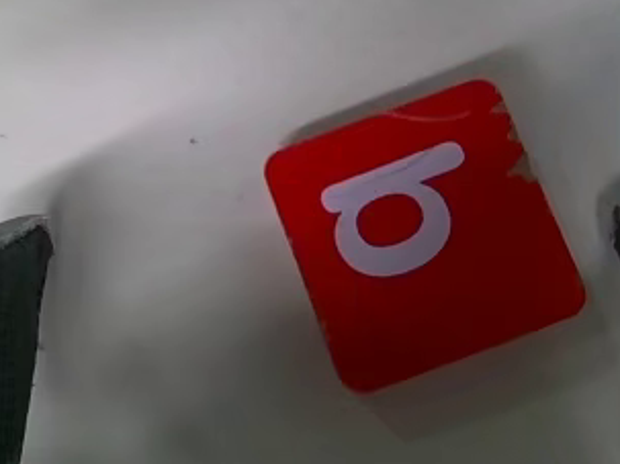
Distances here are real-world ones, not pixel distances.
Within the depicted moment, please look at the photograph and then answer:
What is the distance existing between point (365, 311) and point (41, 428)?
45 mm

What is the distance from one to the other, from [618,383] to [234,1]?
7.2cm

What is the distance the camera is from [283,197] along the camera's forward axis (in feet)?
0.331

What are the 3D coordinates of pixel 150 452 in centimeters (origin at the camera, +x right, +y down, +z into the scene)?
(-2.0, 2.8, 10.4)

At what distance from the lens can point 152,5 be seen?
0.112 meters

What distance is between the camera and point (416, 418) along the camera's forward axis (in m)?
0.105

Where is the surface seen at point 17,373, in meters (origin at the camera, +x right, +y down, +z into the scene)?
(-0.032, 0.015, 0.087)

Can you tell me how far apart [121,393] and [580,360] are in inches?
2.32

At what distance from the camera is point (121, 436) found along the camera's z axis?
0.104 meters

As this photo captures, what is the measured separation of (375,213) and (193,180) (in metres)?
0.026

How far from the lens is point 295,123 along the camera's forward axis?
0.110 m

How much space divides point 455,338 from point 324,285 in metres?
0.017

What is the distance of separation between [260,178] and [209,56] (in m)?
0.019

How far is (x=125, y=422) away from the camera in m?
0.105

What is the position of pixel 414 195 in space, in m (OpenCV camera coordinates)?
(0.013, -0.005, 0.100)

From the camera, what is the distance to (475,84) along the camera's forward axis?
0.103m

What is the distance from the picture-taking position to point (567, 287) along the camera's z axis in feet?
0.322

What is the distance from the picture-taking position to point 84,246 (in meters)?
0.108
